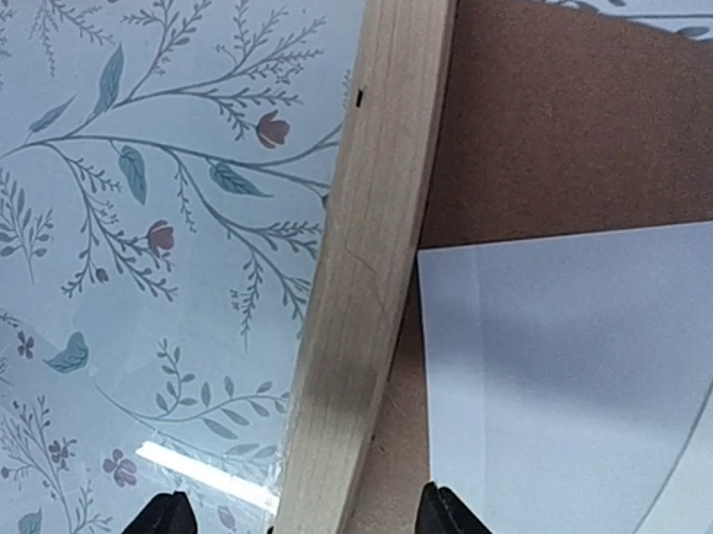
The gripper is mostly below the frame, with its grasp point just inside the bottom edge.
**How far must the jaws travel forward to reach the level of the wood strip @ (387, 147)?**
53 mm along the approach axis.

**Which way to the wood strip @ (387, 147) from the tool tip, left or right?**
Right, no doubt.

